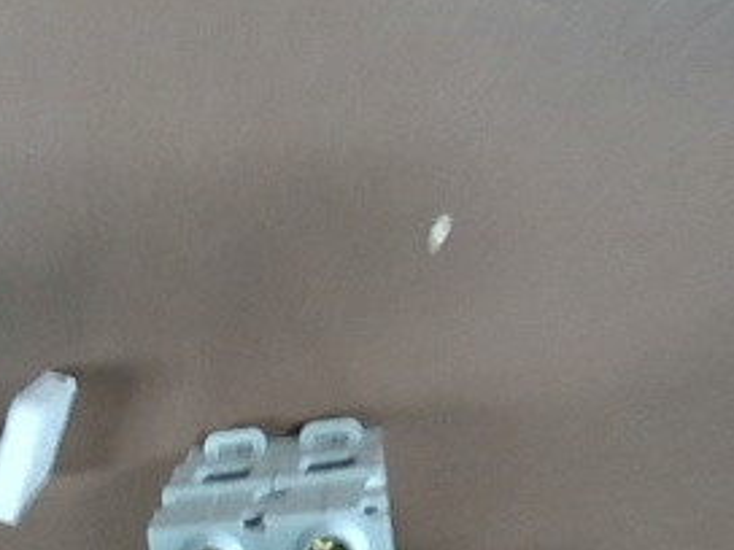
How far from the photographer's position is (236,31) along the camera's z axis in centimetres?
18.1

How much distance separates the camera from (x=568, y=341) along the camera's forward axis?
0.192 m

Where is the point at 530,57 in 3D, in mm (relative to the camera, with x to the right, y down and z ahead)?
(28, -38, 182)

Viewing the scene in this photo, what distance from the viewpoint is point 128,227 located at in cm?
18.7

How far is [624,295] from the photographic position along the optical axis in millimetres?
190

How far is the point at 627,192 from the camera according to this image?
18.7 cm

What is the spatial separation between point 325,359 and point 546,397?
0.041 meters

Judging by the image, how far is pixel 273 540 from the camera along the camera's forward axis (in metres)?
0.152

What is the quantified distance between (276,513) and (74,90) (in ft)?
0.272

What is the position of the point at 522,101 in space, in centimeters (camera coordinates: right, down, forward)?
(2.7, -3.1, 18.4)

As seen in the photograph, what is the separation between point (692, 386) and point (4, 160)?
5.18 inches

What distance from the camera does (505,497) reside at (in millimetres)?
197

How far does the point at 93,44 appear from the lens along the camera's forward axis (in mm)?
181

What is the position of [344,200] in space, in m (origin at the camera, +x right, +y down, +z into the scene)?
(-0.004, -0.013, 0.187)

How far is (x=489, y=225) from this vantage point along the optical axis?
18.8 cm

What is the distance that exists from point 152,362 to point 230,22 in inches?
2.48

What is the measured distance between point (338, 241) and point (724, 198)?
6.9 cm

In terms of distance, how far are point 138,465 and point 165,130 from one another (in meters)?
0.063
